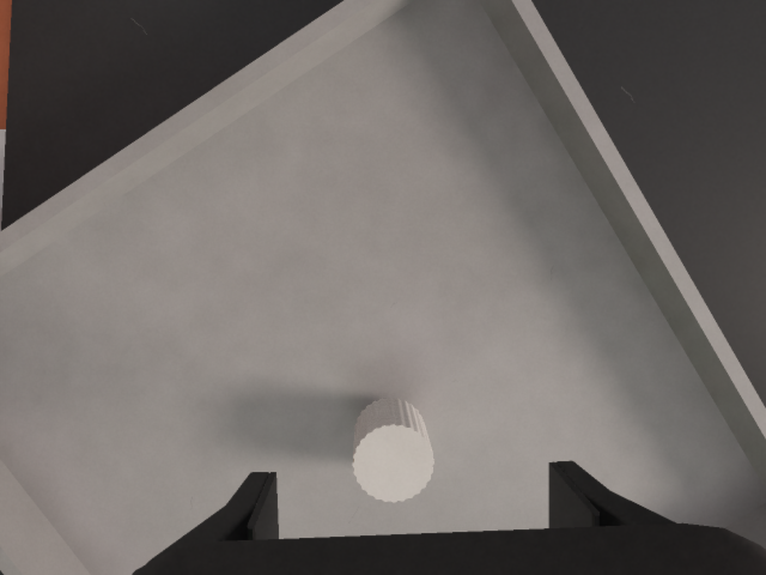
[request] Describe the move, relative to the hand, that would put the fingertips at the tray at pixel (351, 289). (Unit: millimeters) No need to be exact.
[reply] 19 left / 53 up / 77 forward
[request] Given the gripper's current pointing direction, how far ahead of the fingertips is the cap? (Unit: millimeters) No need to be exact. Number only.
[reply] 49
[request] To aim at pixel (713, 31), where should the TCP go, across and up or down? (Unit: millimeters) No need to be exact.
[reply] 124 right / 154 up
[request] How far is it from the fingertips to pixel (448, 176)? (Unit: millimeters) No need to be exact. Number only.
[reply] 124
